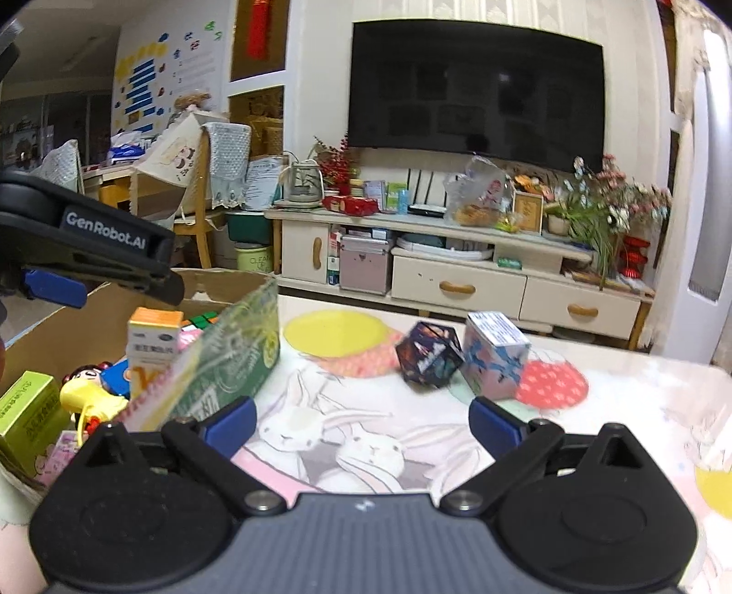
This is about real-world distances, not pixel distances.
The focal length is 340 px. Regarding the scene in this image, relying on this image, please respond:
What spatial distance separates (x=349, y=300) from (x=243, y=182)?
0.776 meters

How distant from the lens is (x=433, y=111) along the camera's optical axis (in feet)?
3.898

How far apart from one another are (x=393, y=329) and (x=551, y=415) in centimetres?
21.6

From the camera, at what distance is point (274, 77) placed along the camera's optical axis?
1.328m

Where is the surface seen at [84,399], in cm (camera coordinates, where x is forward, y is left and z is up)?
(18.9, 21.6, -6.2)

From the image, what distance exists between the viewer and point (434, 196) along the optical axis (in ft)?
4.545

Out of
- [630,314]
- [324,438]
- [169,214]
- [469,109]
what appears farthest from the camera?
[169,214]

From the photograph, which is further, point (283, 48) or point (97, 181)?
point (283, 48)

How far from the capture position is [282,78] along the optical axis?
4.336ft

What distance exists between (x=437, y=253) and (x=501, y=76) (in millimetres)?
816

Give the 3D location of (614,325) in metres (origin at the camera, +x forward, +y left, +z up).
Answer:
(1.050, -0.961, -0.022)

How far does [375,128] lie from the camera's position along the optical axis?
1.289m

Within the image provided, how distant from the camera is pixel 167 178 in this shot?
3.794 feet

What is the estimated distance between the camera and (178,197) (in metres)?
1.305

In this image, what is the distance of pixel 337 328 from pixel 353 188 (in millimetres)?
1089

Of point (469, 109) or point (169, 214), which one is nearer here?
point (469, 109)

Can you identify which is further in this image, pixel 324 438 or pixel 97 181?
pixel 97 181

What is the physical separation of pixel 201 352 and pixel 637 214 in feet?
4.897

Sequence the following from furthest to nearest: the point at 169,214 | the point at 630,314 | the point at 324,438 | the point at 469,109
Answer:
1. the point at 169,214
2. the point at 469,109
3. the point at 630,314
4. the point at 324,438

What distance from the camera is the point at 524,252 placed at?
1.123 m

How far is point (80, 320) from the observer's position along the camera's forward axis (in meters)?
0.254

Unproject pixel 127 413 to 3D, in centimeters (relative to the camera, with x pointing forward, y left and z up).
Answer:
(14.0, 12.3, -4.9)

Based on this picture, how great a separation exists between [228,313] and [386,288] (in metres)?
1.075
